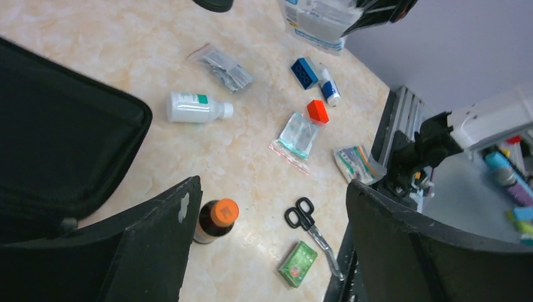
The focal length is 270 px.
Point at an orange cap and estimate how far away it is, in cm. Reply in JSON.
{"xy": [224, 211], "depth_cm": 30.0}
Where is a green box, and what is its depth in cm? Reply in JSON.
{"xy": [293, 270], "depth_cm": 39.4}
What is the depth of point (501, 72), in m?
0.70
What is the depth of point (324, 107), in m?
0.58
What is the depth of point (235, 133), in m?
0.47
